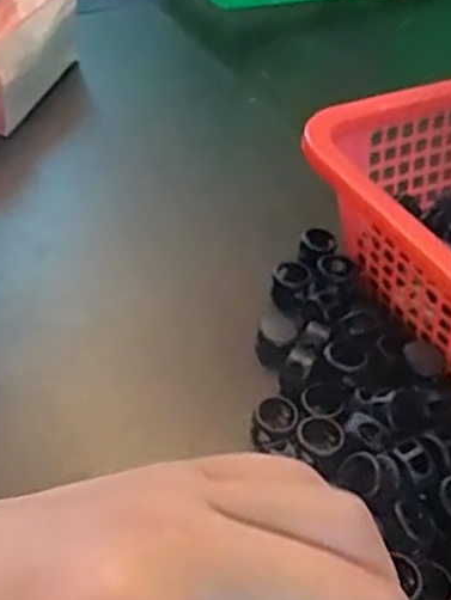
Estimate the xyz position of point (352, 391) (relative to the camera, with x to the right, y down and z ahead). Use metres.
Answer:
(0.047, 0.034, 0.303)

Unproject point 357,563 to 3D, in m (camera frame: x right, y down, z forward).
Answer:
(0.026, 0.052, 0.163)

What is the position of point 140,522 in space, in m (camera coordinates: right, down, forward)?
(-0.018, 0.046, 0.167)

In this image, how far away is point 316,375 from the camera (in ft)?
1.01

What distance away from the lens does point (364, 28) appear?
0.57m

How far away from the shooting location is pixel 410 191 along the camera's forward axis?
36.5 cm

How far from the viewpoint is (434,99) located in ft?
1.14

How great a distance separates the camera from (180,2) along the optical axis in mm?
568

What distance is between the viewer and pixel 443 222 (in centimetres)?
36.2

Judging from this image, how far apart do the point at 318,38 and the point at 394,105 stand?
0.23 m

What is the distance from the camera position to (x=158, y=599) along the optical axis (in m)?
0.15

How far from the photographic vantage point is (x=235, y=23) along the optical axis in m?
0.55

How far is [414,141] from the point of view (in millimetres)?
353
